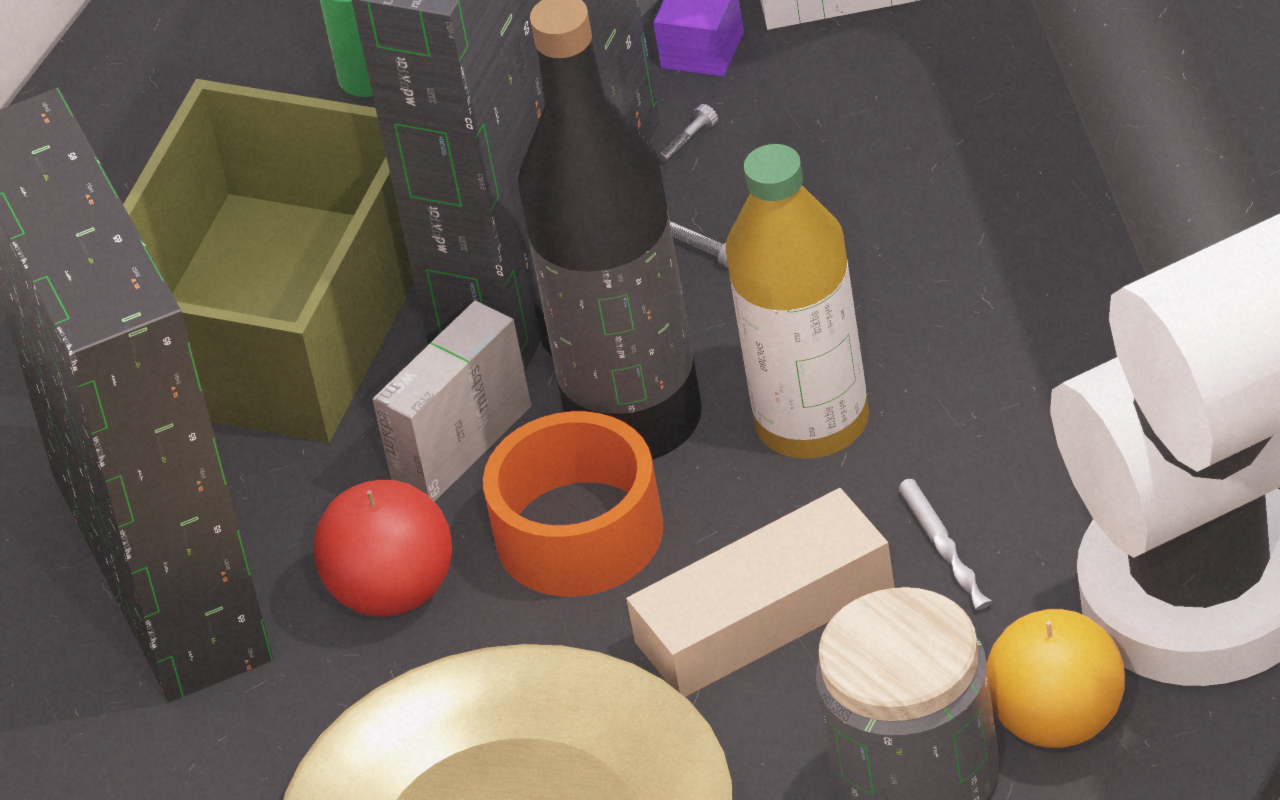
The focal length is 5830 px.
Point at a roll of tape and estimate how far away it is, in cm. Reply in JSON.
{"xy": [562, 463], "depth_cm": 319.3}
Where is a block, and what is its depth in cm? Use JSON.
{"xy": [759, 592], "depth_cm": 308.4}
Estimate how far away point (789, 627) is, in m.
3.097
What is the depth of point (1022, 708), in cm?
299.2
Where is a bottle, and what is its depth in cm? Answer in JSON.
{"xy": [604, 246], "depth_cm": 309.1}
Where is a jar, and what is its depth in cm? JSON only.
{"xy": [906, 700], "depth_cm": 292.8}
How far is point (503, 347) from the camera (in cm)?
320.3
